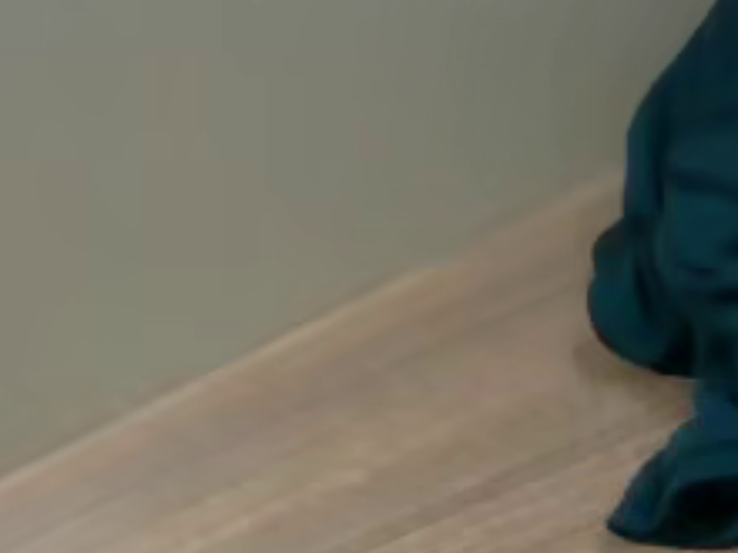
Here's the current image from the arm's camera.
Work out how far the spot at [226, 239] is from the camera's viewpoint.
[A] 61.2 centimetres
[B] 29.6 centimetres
A
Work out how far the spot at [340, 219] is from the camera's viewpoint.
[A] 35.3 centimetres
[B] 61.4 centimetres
B
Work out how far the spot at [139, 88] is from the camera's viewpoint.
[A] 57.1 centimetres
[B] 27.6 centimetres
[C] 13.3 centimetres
A
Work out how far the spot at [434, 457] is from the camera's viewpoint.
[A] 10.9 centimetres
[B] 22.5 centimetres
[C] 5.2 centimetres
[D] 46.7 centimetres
D
